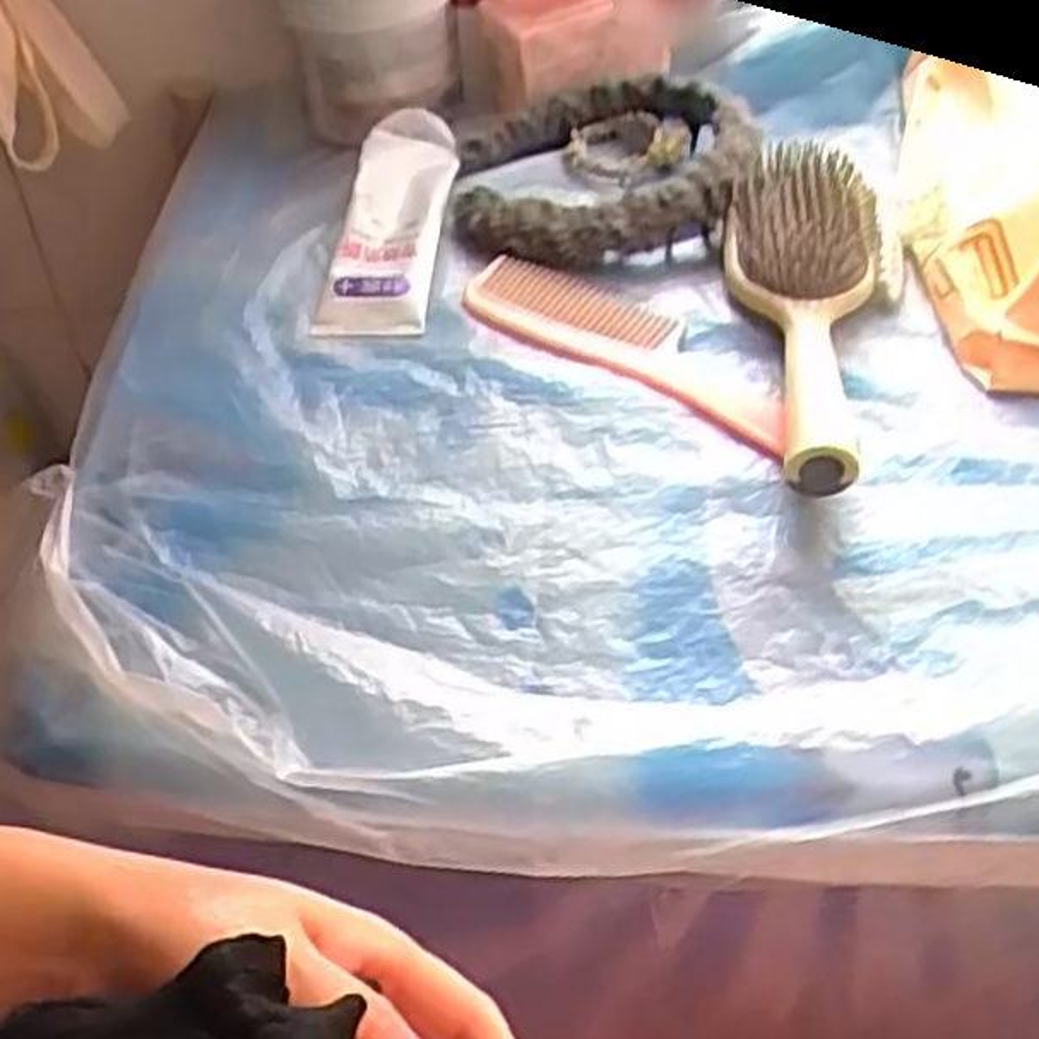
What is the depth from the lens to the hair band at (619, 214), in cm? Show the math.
Edge pixels: (451, 214), (758, 130)
True span parallel to the image plane ~ 16.6 cm
Apparent span = sqrt((758 - 451)**2 + (214 - 130)**2) = 318 px
Focal length ~ 1210 px
Depth = focal length * true span / apparent span = 1210 * 16.6 / 318 = 63.2 cm
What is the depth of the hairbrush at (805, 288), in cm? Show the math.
Edge pixels: (830, 142), (796, 489)
True span parallel to the image plane ~ 15.7 cm
Apparent span = sqrt((830 - 796)**2 + (489 - 142)**2) = 349 px
Depth = focal length * true span / apparent span = 1210 * 15.7 / 349 = 54.4 cm
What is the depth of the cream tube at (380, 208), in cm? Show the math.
Edge pixels: (414, 108), (365, 337)
True span parallel to the image plane ~ 12.5 cm
Apparent span = sqrt((414 - 365)**2 + (337 - 108)**2) = 234 px
Depth = focal length * true span / apparent span = 1210 * 12.5 / 234 = 64.6 cm
